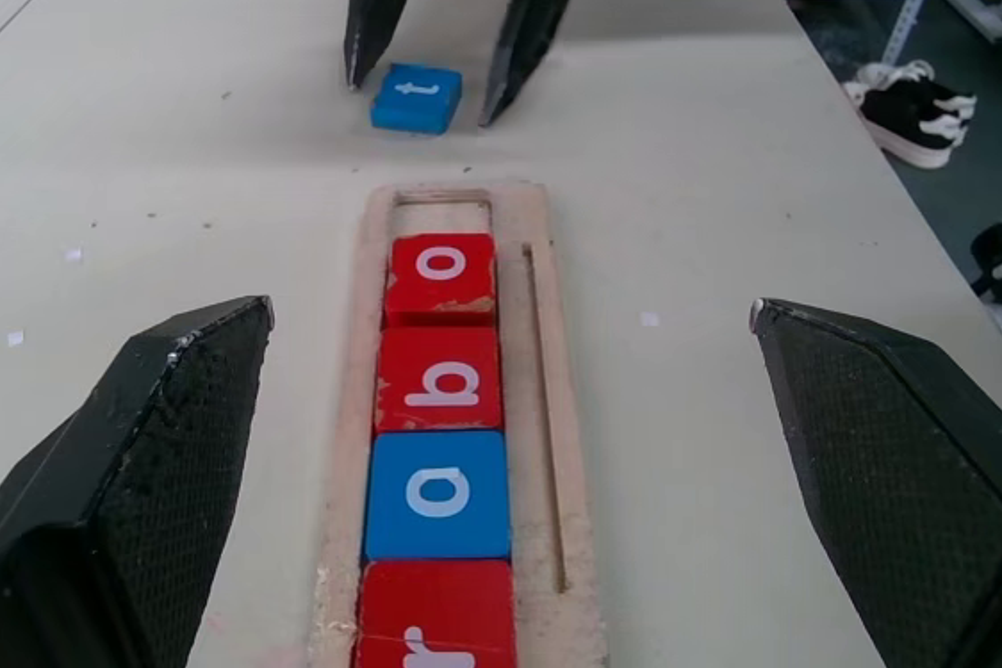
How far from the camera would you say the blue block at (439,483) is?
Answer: From where the picture was taken, the blue block at (439,483) is about 15.8 cm away.
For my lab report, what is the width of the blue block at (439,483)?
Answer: The blue block at (439,483) is approximately 3.1 cm in width.
